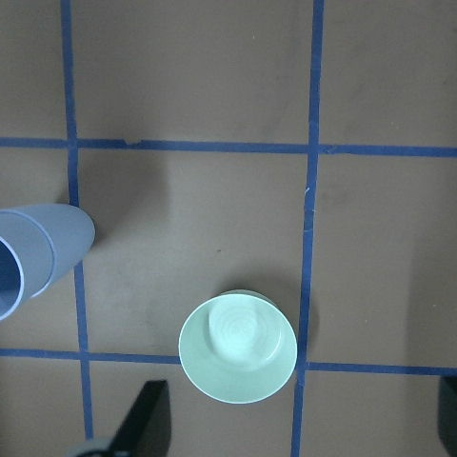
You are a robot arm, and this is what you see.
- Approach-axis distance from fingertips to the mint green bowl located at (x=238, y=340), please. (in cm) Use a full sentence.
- Depth-wise, along the approach, the mint green bowl located at (x=238, y=340) lies in front of the fingers by 31.4 centimeters.
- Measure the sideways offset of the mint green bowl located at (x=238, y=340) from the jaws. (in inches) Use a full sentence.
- The lateral move that lines the hand up with the mint green bowl located at (x=238, y=340) is 1.8 inches to the left.
